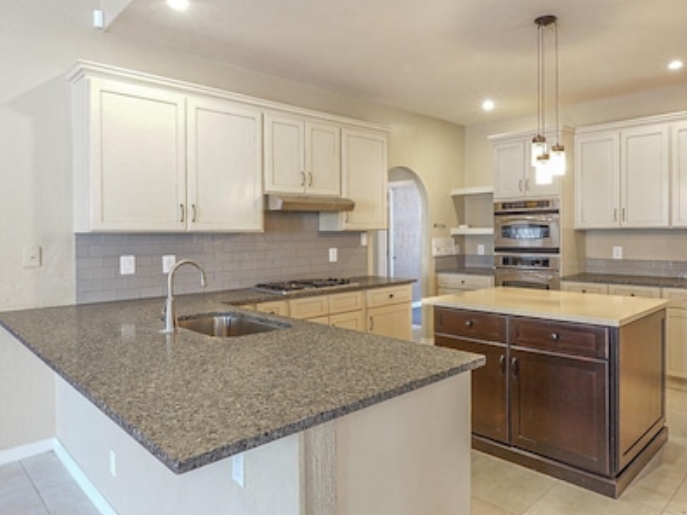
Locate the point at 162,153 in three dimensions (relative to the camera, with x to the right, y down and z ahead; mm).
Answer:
(-1170, -694, 3502)

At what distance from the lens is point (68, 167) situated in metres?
3.46

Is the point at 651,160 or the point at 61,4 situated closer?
the point at 61,4

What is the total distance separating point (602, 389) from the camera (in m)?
2.44

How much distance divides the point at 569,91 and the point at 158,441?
4870 mm

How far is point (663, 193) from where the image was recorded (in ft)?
13.8

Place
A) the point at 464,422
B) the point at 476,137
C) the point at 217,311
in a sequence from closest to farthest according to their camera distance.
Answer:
the point at 464,422, the point at 217,311, the point at 476,137

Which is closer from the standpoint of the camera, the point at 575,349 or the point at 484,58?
the point at 575,349

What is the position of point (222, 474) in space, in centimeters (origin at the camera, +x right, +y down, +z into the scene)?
(-37, 68, 168)

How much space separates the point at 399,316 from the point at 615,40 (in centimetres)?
284

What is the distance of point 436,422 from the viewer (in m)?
1.68

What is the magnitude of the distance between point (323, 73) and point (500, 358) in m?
2.85

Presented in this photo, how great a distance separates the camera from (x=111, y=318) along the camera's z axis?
2910 millimetres

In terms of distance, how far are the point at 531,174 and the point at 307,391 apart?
435cm

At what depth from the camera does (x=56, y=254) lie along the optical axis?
135 inches

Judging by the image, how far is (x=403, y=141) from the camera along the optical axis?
5.61 meters

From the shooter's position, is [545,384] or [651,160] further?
[651,160]

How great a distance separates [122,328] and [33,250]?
121 cm

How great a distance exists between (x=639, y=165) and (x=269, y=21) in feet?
11.4

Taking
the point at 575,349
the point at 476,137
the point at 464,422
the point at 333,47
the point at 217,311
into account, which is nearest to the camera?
the point at 464,422

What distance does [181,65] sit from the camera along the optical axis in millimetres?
3947

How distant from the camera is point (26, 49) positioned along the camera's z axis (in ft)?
10.8

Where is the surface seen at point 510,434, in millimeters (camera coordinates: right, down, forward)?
(994, 1040, 2893)
